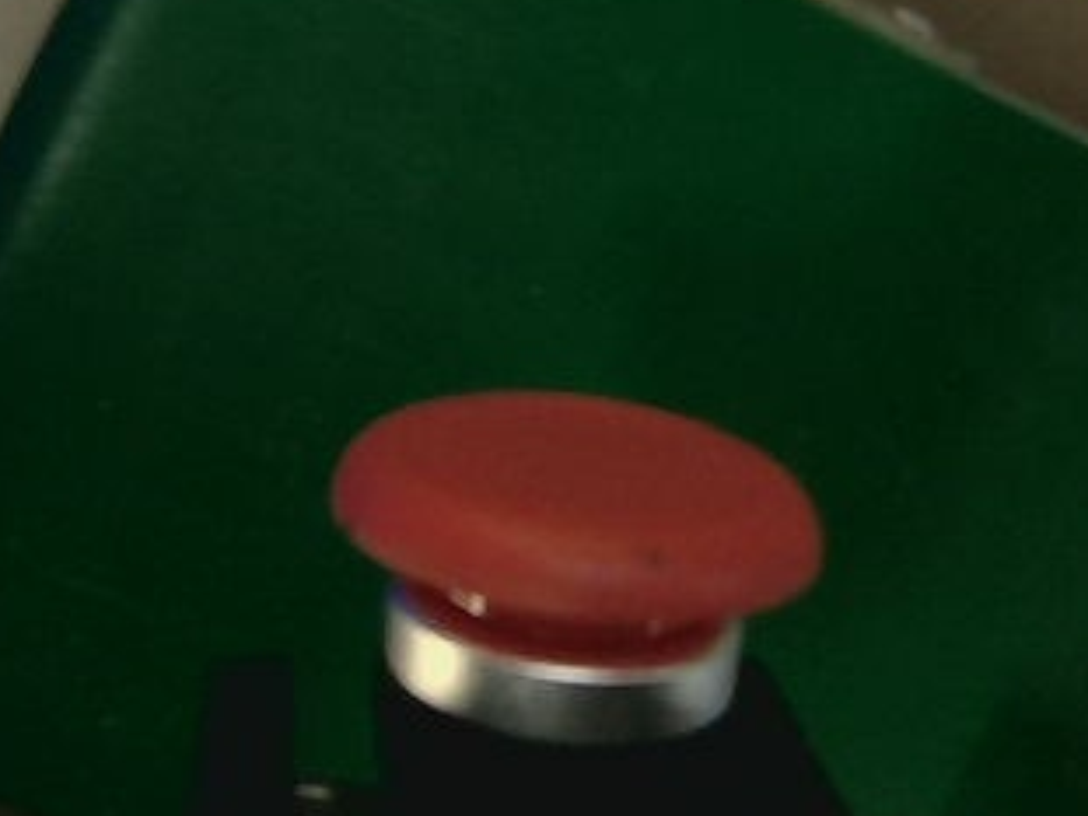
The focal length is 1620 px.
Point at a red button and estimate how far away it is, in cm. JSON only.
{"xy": [578, 523], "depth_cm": 13.9}
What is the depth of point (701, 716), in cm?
13.4
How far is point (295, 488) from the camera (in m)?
0.227
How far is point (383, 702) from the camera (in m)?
0.144
